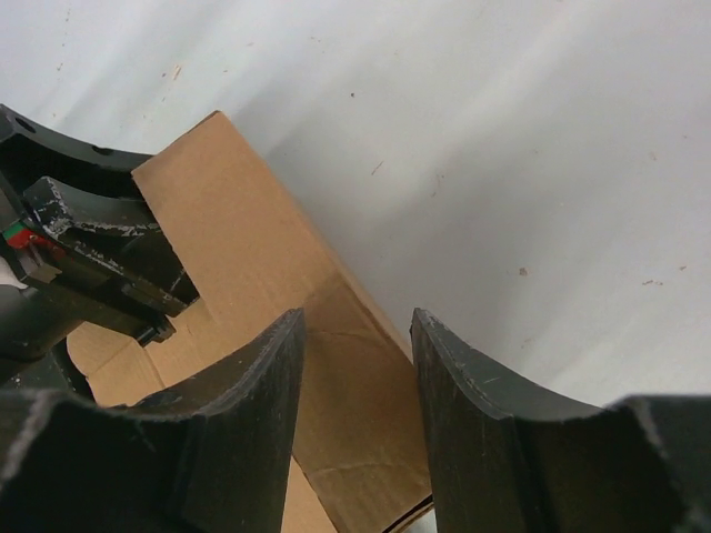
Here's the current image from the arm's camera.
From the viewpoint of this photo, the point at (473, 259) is 9.2 inches away.
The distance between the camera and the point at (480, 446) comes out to 2.6 inches.
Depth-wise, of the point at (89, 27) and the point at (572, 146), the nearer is the point at (572, 146).
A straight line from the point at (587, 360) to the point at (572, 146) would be 4.4 inches long.
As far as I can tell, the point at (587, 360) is 8.1 inches from the camera.
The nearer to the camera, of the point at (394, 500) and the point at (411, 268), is the point at (394, 500).
